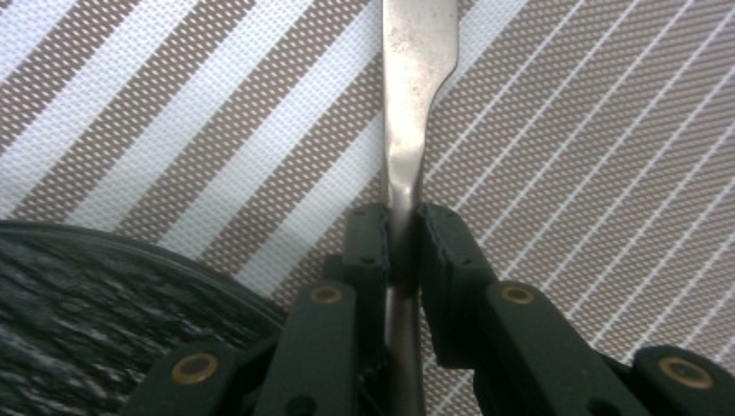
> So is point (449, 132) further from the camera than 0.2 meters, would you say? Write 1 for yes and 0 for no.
0
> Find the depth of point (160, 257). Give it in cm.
8.7 centimeters
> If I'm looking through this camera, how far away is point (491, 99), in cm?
11.7 centimeters
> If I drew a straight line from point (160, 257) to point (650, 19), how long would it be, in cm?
16.0 centimeters
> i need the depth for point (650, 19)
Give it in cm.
12.0 centimeters
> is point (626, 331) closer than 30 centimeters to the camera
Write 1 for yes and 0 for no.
1
